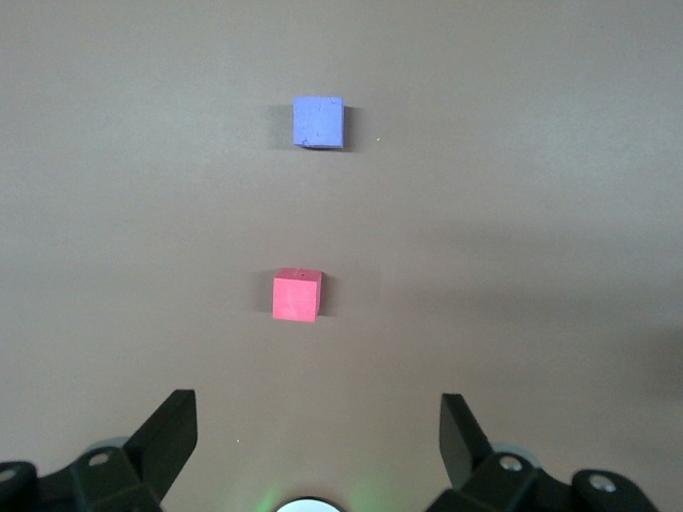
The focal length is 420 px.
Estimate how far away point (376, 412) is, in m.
0.664
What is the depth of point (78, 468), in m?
0.101
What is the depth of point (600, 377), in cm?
63.4
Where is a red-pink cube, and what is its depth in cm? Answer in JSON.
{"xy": [297, 285], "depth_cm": 56.8}
